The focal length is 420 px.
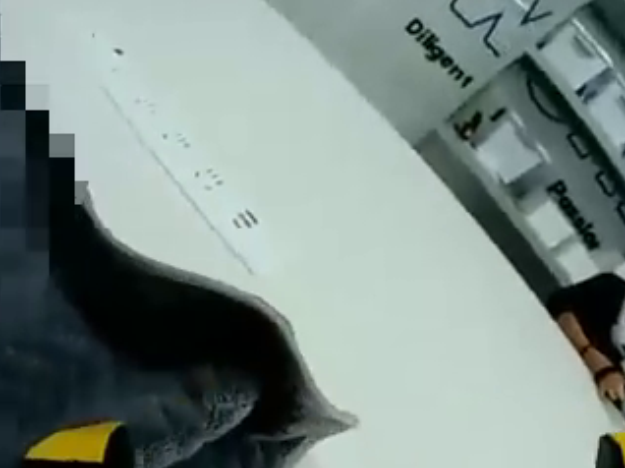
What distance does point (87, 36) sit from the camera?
294 mm

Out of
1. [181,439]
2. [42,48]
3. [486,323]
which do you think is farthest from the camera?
[486,323]

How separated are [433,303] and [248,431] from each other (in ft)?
0.947

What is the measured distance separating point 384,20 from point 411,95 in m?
0.500

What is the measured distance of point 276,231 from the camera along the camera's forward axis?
1.023 ft

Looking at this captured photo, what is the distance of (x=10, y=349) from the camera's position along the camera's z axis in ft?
0.424

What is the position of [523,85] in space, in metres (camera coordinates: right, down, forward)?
(1.194, -0.873, 2.066)

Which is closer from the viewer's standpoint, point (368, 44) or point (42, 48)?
point (42, 48)

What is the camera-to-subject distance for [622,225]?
205.9 cm

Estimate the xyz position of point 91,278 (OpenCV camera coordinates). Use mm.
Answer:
(-97, 18, 163)

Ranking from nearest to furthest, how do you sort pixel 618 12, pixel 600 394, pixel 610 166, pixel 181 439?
pixel 181 439, pixel 600 394, pixel 618 12, pixel 610 166

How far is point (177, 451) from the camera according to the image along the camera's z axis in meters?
0.132

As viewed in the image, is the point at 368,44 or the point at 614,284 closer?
the point at 614,284

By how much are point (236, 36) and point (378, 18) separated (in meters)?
2.072

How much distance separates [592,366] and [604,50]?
77.75 inches

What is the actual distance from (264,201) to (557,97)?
92.28 inches

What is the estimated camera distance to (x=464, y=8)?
2.062 metres

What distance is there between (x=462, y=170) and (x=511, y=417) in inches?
82.87

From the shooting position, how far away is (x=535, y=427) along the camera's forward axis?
0.389m

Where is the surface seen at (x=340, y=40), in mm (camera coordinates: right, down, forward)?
(153, -1202, 2379)

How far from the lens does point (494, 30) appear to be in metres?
2.043

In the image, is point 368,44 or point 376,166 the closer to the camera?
point 376,166

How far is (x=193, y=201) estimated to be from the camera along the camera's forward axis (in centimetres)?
26.9
